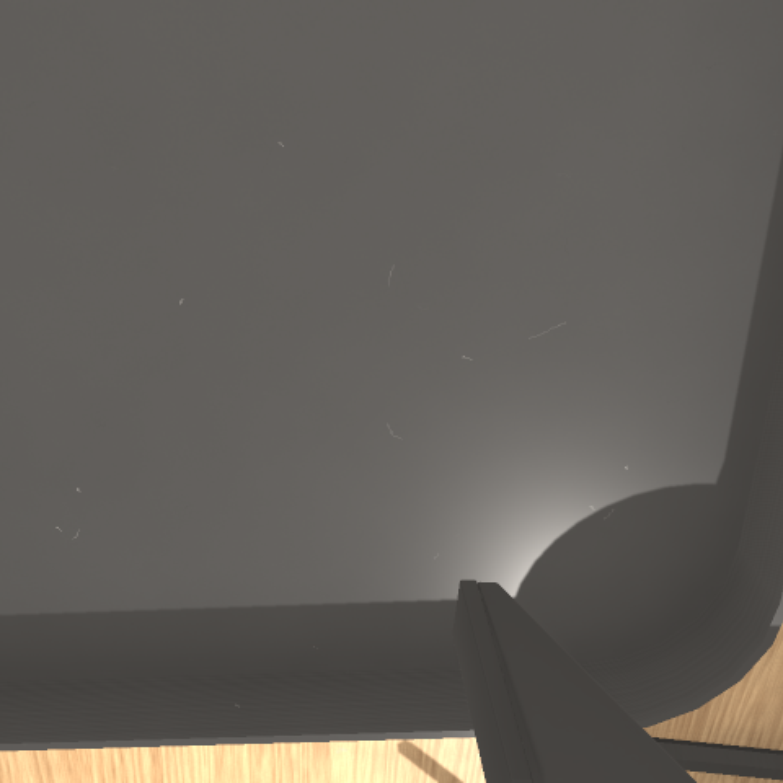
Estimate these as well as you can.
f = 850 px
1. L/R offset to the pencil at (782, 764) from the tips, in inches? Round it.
6 right
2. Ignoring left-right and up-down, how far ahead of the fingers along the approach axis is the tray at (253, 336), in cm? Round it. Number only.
11
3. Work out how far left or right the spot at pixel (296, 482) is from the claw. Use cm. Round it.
1 right
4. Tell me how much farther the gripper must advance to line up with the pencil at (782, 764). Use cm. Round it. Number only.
11
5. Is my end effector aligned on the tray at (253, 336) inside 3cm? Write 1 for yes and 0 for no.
1
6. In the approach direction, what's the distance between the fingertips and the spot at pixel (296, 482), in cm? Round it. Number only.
11
